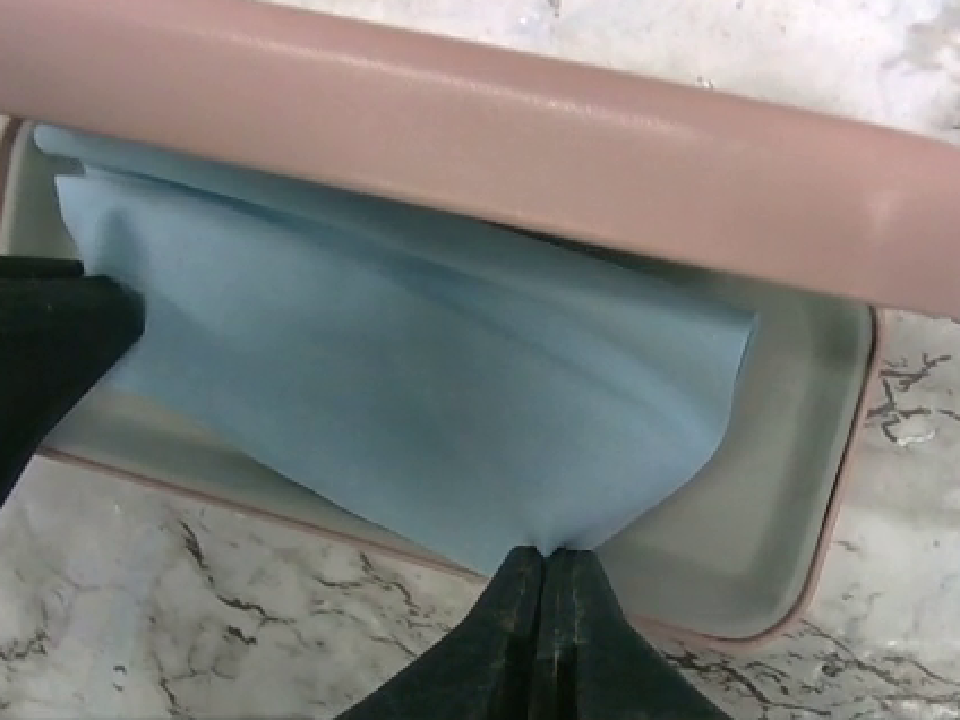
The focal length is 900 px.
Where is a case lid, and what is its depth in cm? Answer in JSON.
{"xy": [623, 161], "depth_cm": 7.6}
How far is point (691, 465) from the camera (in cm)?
14.7
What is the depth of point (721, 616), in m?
0.165
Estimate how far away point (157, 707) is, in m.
0.191
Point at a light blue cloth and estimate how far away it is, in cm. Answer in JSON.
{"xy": [483, 388], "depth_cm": 15.4}
